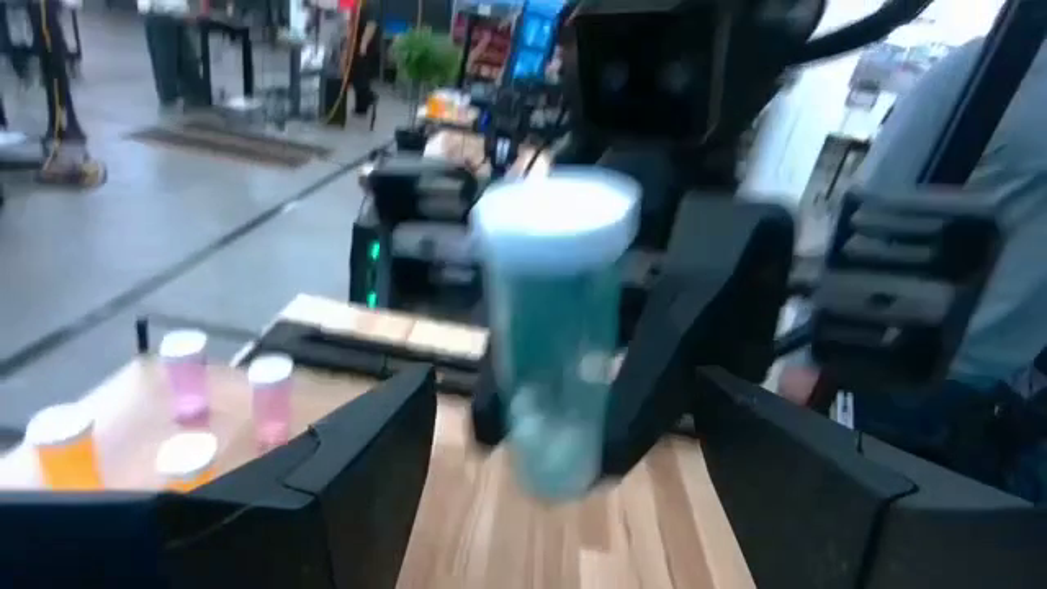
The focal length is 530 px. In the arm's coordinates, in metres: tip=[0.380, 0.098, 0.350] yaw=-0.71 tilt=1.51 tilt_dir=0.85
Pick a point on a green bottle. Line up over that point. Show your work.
Green bottle: pixel (557, 328)
Spot straight below the gripper: (575, 391)
Offset right in the picture ≈ -0.008 m
Offset up in the picture ≈ -0.008 m (measured in the arm's xy plane; from this camera angle, the point appears above the landing spot)
Picture right, in the arm's axes = (cos(yaw), sin(yaw)) = (cos(-0.71), sin(-0.71)) = (0.758, -0.652)
Picture up, in the arm's axes = (-sin(yaw), cos(yaw)) = (0.652, 0.758)
Move = offset right × picture right + offset up × picture up = -0.008 × (0.758, -0.652) + (-0.008) × (0.652, 0.758) = (-0.011, -0.001) m
Target = tip + move = (0.380, 0.098) + (-0.011, -0.001) = (0.369, 0.097) m
Length of the move = √((-0.011)² + (-0.001)²) = 0.011 m
Lined up already (within 0.02 m)? 0.011 < 0.02, so yes
